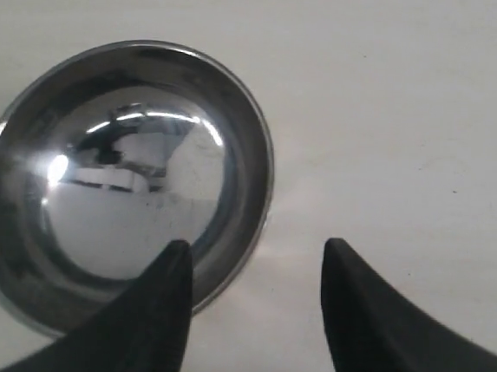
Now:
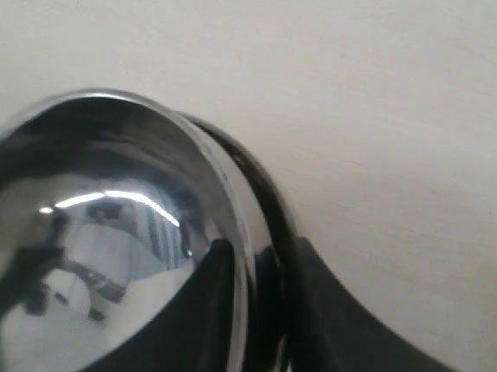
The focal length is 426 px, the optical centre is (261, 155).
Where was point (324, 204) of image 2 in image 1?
out of view
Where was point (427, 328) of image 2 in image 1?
out of view
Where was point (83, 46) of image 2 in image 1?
out of view
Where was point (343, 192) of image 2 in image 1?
out of view
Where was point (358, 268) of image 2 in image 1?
out of view
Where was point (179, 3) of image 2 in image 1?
out of view
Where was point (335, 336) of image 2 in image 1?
on the gripper
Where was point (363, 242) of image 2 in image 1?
out of view
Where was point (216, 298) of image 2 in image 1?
on the gripper
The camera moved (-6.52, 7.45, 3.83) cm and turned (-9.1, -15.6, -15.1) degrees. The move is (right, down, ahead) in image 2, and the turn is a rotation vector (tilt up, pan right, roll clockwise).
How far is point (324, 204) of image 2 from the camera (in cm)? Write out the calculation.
In image 1: out of view, so can't triangulate
Depth ≈ 21.1 cm
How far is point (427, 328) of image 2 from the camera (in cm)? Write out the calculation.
In image 1: out of view, so can't triangulate
Depth ≈ 18.9 cm
